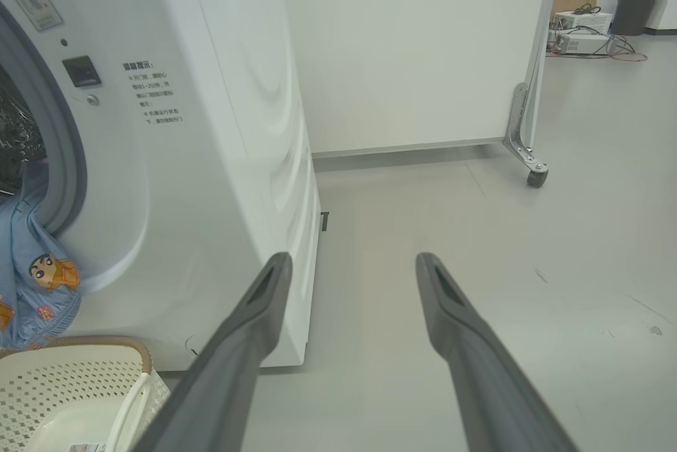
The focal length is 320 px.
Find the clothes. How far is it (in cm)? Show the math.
Position in the image: (17, 285)
Edges: (2, 202), (36, 347)
Apparent size = √((36 − 2)² + (347 − 202)²) = 149 px
Real size ≈ 17.3 cm
Depth = focal length × real size ÷ apparent size = 320 × 17.3 ÷ 149 = 37.2 cm
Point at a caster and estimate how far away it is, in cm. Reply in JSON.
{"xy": [535, 176], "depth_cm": 88.4}
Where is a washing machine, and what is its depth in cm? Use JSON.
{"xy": [218, 163], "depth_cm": 28.2}
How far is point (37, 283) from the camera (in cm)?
34.9
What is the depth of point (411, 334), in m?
0.588
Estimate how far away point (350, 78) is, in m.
0.895
